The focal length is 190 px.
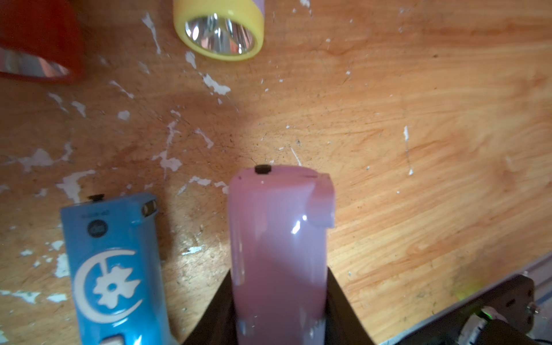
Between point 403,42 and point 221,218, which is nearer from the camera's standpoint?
point 221,218

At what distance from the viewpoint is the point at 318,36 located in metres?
0.144

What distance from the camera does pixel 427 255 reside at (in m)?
0.192

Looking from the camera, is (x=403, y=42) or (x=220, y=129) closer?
(x=220, y=129)

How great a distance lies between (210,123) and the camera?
0.129 m

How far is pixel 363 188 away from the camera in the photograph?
16.5 centimetres

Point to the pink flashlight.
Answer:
(275,224)

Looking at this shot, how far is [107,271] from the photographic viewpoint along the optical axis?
9.3 centimetres

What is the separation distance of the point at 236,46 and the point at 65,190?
126mm

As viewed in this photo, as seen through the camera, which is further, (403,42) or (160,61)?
(403,42)

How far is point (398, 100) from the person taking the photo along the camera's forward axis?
16.8 centimetres

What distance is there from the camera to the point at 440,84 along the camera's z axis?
18.0 cm

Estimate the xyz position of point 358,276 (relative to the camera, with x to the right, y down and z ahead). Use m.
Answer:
(0.070, 0.091, 0.171)

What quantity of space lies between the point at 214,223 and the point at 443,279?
0.238 meters

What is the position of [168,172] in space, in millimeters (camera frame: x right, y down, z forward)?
(-72, 3, 124)

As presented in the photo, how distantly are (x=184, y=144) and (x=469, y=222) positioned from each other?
286mm

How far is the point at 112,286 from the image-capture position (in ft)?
0.307

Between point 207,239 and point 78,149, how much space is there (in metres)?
0.090
